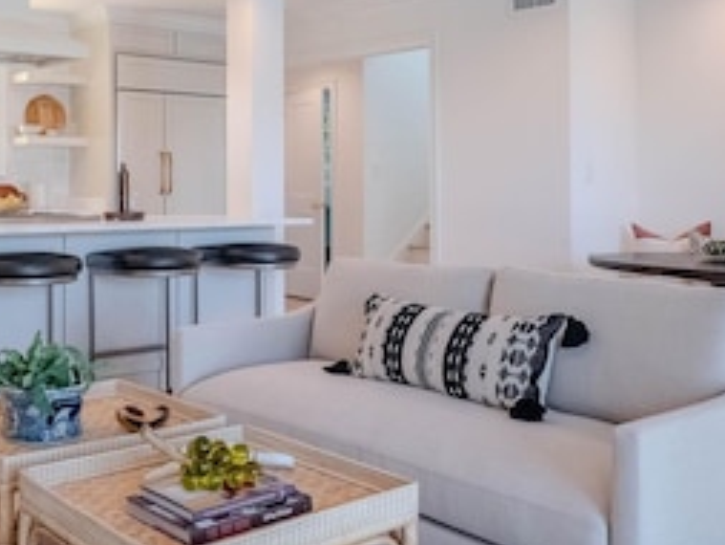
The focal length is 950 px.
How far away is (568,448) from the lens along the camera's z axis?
254cm

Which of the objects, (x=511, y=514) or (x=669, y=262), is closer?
(x=511, y=514)

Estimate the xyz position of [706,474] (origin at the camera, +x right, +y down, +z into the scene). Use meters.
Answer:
(0.78, 0.45, 2.33)

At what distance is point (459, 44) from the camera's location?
6152 millimetres

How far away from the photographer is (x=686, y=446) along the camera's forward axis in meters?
2.26

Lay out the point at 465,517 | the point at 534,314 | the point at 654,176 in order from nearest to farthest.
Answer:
the point at 465,517 < the point at 534,314 < the point at 654,176

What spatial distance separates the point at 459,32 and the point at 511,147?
856 mm

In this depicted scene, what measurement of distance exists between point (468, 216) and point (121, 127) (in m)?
2.72

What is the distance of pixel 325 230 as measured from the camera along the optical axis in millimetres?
8385

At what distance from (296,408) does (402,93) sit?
5618mm

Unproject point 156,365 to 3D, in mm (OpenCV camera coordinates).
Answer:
(-1100, 483, 5007)

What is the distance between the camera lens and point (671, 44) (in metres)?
5.97

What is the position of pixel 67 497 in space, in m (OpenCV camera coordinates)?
(-0.64, 0.48, 2.04)

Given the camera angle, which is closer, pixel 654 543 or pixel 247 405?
pixel 654 543

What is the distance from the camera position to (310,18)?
7.25m

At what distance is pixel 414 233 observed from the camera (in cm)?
836

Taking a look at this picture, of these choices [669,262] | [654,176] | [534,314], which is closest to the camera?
[534,314]

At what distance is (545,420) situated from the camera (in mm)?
2829

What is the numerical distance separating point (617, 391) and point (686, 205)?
348cm

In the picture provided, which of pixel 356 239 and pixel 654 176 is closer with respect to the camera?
pixel 654 176

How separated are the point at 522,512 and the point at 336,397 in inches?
34.7

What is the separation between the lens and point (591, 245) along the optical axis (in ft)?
19.3

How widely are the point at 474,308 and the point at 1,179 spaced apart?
488 centimetres
